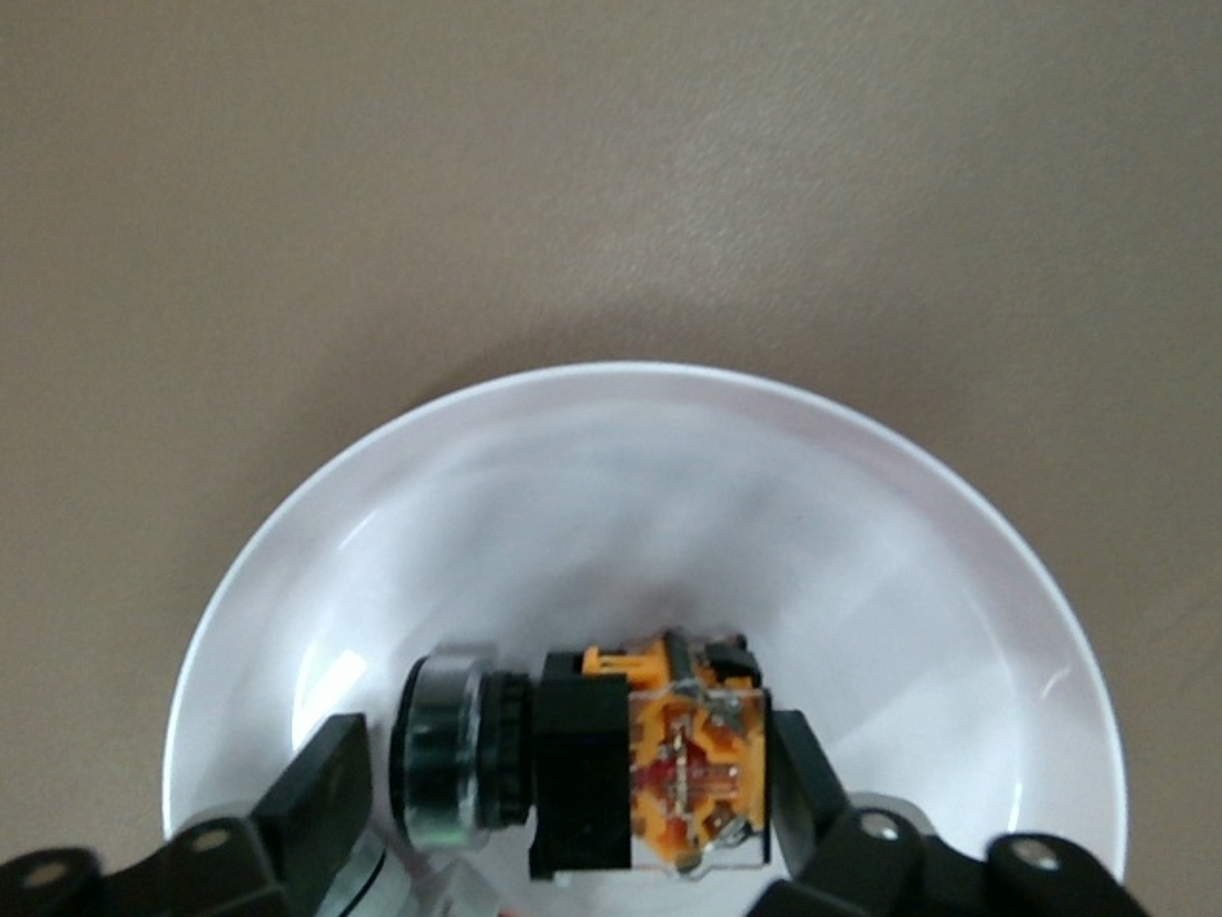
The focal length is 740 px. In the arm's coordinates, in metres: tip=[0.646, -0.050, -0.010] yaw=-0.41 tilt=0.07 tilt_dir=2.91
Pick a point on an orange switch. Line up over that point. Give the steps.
Orange switch: pixel (619, 765)
Going straight down, the gripper lands at: (566, 730)
Offset right in the image ≈ 0.013 m
Offset up in the image ≈ 0.009 m (measured parallel to the ground, though from here the point appears below the landing spot)
Image right, in the arm's axes = (cos(yaw), sin(yaw)) = (cos(-0.41), sin(-0.41)) = (0.917, -0.399)
Image up, in the arm's axes = (-sin(yaw), cos(yaw)) = (0.399, 0.917)
Move = offset right × image right + offset up × image up = 0.013 × (0.917, -0.399) + 0.009 × (0.399, 0.917) = (0.016, 0.003) m
New position = tip + move = (0.646, -0.050) + (0.016, 0.003) = (0.662, -0.047) m
Distance to move = √(0.016² + 0.003²) = 0.016 m
Lined up before the move (within 0.02 m)? 0.016 < 0.02, so yes
